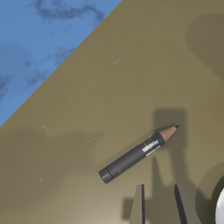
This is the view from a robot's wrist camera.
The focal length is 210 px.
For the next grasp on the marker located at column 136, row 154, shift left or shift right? left
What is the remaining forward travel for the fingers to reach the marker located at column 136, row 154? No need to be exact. 10 cm
